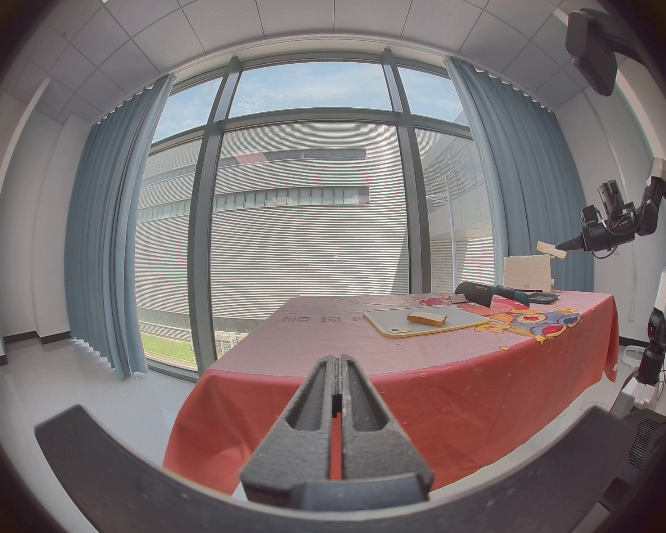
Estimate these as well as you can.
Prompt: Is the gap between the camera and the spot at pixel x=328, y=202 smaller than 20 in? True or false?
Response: false

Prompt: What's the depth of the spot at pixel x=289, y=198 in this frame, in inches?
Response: about 47.2 in

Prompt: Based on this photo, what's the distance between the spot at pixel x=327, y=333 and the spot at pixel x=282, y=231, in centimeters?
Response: about 98.2 cm

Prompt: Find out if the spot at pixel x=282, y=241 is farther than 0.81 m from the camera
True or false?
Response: true

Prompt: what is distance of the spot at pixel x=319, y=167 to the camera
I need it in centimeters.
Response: about 119.7 cm

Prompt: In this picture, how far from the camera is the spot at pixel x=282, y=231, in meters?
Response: about 1.203 m

